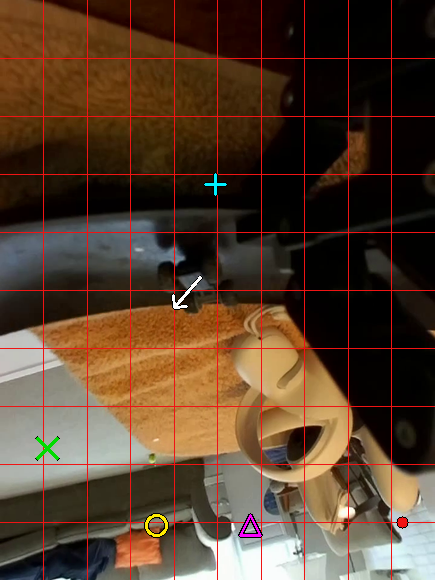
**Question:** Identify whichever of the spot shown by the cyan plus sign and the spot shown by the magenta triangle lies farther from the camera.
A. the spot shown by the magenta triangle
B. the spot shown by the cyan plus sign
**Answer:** A

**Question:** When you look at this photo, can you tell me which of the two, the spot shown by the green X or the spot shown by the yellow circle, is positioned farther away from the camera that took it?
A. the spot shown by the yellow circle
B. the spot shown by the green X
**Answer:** A

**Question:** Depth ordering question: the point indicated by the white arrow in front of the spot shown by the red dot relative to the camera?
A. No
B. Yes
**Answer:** B

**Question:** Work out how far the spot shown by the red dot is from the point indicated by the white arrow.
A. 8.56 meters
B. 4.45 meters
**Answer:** B

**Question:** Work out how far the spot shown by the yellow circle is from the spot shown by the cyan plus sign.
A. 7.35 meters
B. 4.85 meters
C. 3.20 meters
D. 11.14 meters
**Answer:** B

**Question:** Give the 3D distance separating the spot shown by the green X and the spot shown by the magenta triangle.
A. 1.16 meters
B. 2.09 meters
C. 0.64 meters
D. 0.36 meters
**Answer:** B

